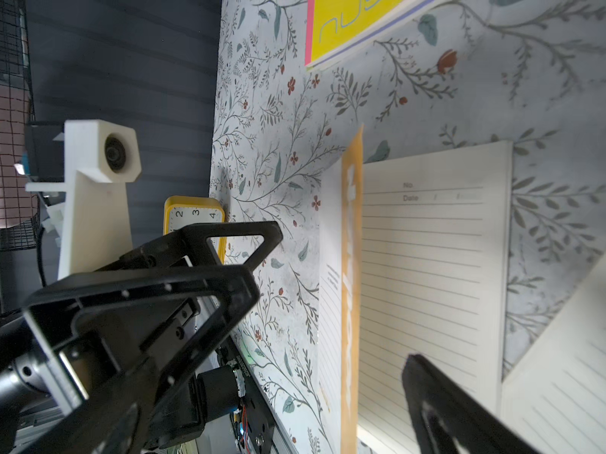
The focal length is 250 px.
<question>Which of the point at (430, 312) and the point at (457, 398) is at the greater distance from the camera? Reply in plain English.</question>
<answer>The point at (430, 312) lies farther out.</answer>
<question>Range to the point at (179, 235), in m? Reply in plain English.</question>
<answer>About 0.175 m.</answer>
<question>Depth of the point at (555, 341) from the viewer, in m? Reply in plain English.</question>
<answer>0.127 m, roughly.</answer>
